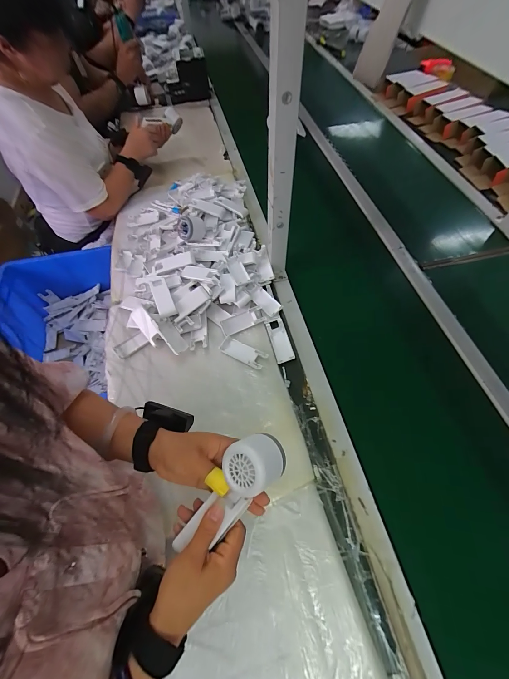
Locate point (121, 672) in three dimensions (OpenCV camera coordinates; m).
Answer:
(-0.122, 0.305, 0.257)

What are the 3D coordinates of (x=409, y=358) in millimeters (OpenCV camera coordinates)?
(400, 49, 725)

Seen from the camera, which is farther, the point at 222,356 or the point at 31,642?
the point at 222,356

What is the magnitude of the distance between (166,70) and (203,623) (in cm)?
192.5

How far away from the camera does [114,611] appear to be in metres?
0.254

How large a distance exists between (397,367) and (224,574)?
62.5 cm

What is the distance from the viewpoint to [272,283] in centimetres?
70.7

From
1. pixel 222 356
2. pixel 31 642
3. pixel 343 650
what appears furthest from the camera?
pixel 222 356

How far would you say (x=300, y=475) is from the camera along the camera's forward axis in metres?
0.495

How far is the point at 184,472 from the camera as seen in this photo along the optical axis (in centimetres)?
33.5

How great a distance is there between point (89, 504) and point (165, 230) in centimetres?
68.8

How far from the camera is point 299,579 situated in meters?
0.424

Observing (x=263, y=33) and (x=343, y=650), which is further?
(x=263, y=33)

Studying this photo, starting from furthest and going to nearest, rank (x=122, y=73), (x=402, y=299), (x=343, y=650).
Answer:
(x=122, y=73) → (x=402, y=299) → (x=343, y=650)

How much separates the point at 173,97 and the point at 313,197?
0.803m

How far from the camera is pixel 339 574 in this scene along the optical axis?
0.425 meters

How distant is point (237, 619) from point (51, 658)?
0.295 meters

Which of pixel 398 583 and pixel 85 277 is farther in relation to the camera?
pixel 85 277

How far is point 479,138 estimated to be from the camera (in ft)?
3.322

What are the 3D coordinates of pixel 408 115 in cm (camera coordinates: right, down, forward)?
(65.2, -94.7, 118.5)

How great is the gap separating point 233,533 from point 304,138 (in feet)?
4.163

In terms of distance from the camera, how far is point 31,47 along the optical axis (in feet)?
2.027

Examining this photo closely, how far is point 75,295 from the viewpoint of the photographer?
3.225 ft
